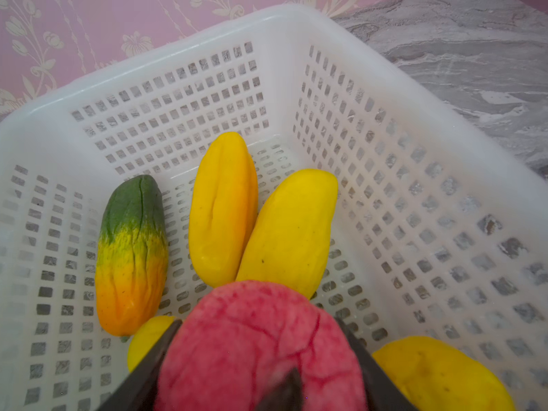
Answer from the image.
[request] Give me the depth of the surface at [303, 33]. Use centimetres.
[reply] ~18.4 centimetres.
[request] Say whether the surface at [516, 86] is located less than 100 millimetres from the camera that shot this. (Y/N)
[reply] N.
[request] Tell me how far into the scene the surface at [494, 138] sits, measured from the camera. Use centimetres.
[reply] ~23.5 centimetres.
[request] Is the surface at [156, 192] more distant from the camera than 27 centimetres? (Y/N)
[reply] N.
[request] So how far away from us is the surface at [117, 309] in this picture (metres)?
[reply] ~0.149 metres.
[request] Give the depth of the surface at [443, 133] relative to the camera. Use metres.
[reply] ~0.114 metres.
